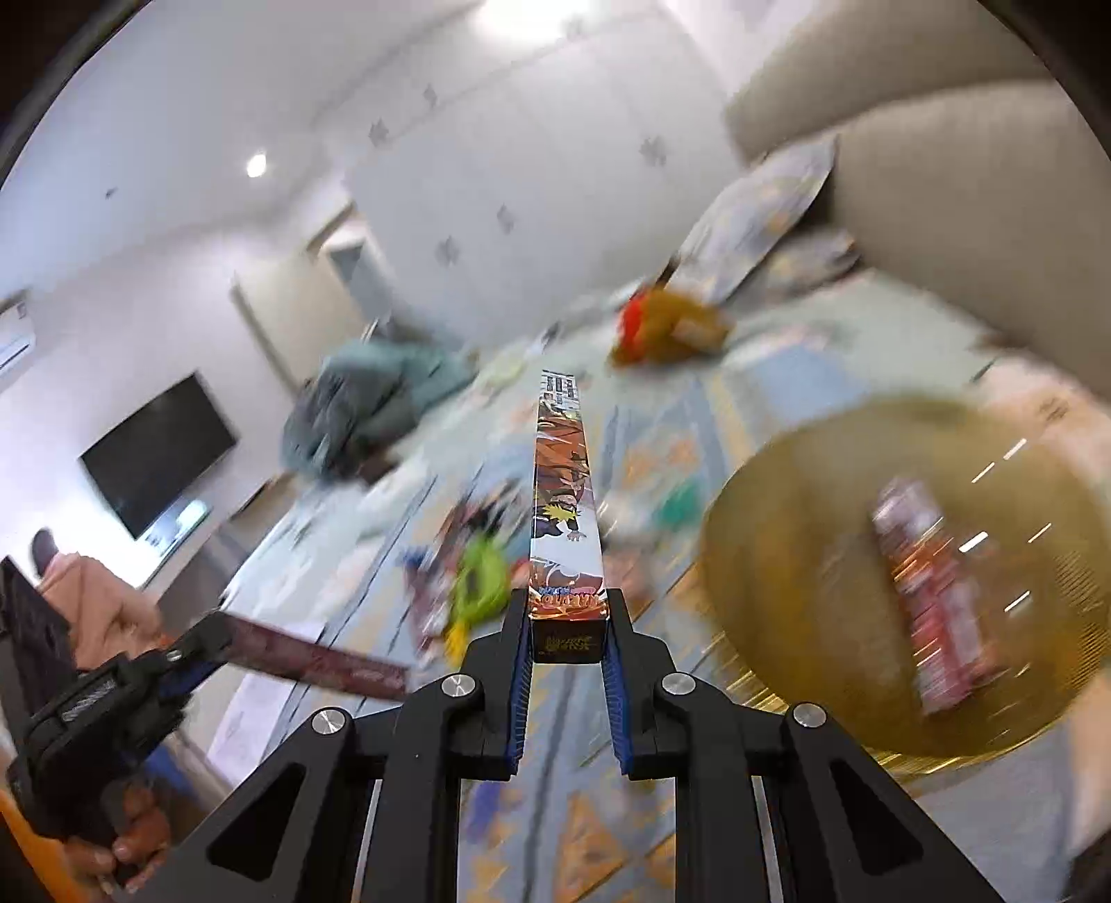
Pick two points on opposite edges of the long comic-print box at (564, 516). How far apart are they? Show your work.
True size ≈ 1.9 cm
Edges: (532, 518), (595, 515)
Size in the image = √((595 - 532)² + (518 - 515)²) = 63 px
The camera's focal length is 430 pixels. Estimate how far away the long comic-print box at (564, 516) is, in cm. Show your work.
Distance from the camera = focal length · true size / size in the image = 430 · 1.9 / 63 = 13.0 cm
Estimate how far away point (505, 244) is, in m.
2.052
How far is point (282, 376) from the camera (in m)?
2.430
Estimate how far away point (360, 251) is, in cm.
350.3
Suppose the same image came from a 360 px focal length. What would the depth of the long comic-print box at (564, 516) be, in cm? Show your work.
Distance from the camera = focal length · true size / size in the image = 360 · 1.9 / 63 = 10.9 cm
